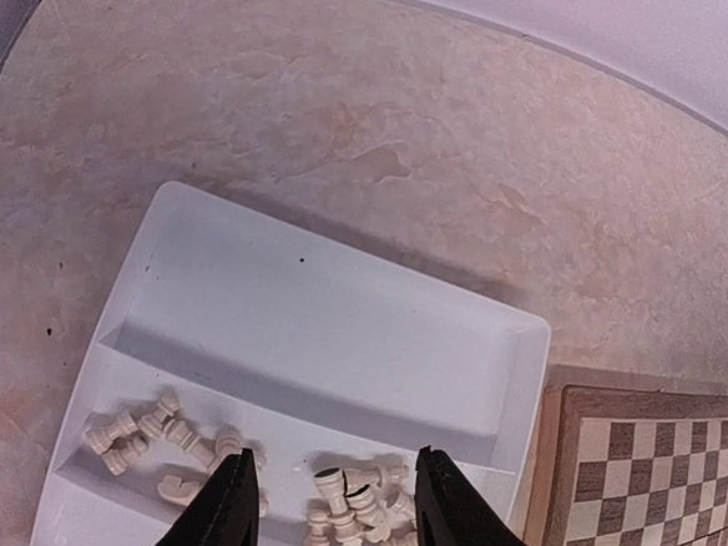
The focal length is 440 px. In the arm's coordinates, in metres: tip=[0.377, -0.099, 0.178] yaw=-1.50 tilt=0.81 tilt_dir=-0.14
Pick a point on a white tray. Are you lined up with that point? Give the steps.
White tray: at (288, 337)
Where the gripper would land if it went straight down: (276, 429)
Gap right in the picture ≈ 0.008 m
Gap up in the picture ≈ 0.057 m
Picture right, in the arm's axes = (cos(yaw), sin(yaw)) = (cos(-1.50), sin(-1.50)) = (0.071, -0.997)
Picture up, in the arm's axes = (-sin(yaw), cos(yaw)) = (0.997, 0.071)
Move = gap right · picture right + gap up · picture up = 0.008 · (0.071, -0.997) + 0.057 · (0.997, 0.071) = (0.057, -0.004) m
Goal = tip + move = (0.377, -0.099) + (0.057, -0.004) = (0.434, -0.103) m
Length of the move = √(0.057² + (-0.004)²) = 0.057 m
Lined up (within 0.02 m)? 0.057 ≥ 0.02, so no
